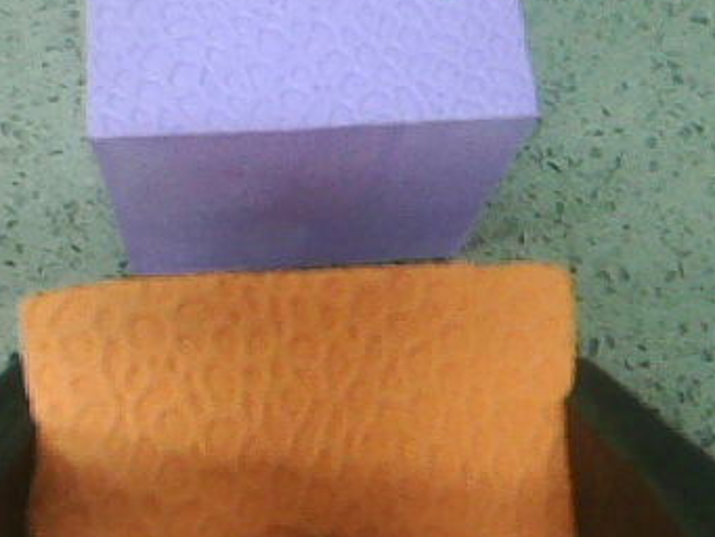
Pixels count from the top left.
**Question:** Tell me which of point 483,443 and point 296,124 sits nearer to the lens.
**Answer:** Closer: point 483,443

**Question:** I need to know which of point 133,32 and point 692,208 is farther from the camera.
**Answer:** Point 692,208, I'd say.

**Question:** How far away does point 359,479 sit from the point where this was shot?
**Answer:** Roughly 4.0 inches.

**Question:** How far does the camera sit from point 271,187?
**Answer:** I'd estimate 6.0 inches.

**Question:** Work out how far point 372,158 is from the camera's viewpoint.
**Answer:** 5.7 inches, roughly.

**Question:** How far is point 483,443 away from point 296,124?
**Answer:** Straight line: 2.0 inches.

